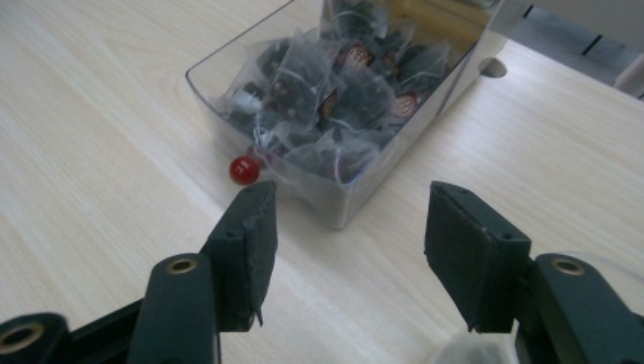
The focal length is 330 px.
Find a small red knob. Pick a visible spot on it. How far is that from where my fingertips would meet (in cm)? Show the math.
Where the fingertips would meet: pixel (347, 201), depth ~ 11.2 cm
Small red knob: pixel (245, 166), depth ~ 18.6 cm
Forward = object depth - fingertip depth = 18.6 - 11.2 = 7.4 cm
Right of the fingertips ~ -5.2 cm
Down from the fingertips ~ -1.5 cm
Distance = sqrt(forward**2 + right**2 + down**2) = sqrt(7.4**2 + (-5.2)**2 + (-1.5)**2) = 9.2 cm
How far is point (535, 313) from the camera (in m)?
0.066
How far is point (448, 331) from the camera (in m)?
0.183
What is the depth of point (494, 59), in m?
0.363
